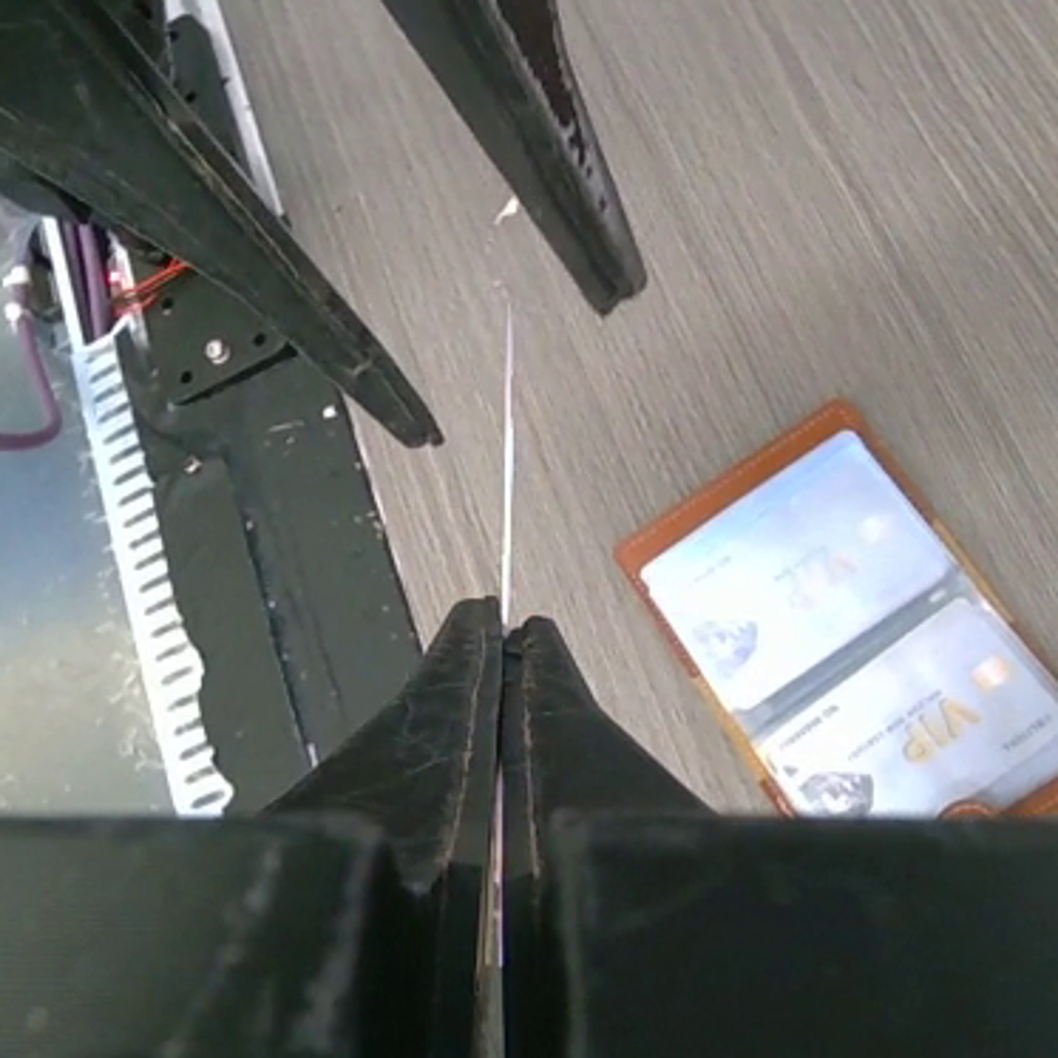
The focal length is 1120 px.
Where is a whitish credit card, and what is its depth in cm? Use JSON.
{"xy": [823, 551], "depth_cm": 39.6}
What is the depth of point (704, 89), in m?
0.458
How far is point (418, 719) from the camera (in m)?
0.101
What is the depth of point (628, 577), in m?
0.422
